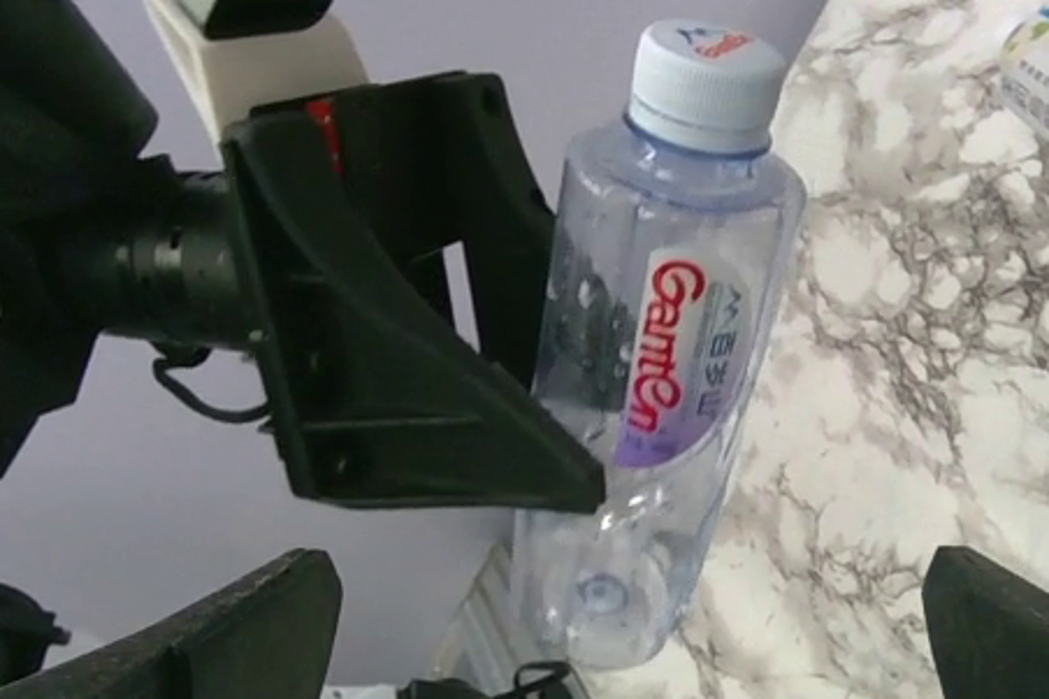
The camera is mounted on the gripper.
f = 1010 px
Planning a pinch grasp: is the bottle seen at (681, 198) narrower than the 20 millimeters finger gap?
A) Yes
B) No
B
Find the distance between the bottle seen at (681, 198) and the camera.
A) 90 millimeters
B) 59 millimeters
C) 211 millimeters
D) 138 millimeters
C
